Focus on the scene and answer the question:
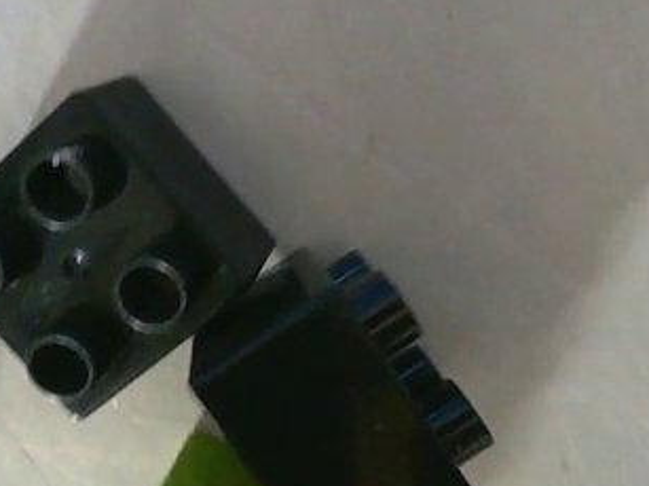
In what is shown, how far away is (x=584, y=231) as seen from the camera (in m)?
0.113

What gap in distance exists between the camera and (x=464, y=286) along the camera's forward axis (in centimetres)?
11.7

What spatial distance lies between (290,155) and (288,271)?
0.64 inches

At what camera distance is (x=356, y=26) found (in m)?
0.108

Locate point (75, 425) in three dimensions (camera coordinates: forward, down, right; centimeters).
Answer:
(13.2, 2.9, -4.0)

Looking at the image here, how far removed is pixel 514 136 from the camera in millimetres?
110

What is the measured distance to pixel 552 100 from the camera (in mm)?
108

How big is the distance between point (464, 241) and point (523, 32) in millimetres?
29

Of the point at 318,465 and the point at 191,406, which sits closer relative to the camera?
the point at 318,465

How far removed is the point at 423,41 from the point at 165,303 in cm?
4.7

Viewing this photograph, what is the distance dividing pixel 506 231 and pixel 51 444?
79mm

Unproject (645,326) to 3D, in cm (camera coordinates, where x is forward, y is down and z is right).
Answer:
(11.5, 1.1, 4.4)

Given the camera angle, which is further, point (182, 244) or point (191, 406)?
point (191, 406)

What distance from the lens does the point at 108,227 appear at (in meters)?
0.100

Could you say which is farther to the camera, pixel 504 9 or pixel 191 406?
pixel 191 406

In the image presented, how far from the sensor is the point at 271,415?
0.098 metres

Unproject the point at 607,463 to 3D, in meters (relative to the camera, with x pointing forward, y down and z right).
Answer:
(0.122, 0.032, 0.041)

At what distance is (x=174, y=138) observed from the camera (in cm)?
11.0

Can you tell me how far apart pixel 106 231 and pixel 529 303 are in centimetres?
5.8

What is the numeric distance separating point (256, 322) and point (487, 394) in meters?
0.040

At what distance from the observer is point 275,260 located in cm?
11.9
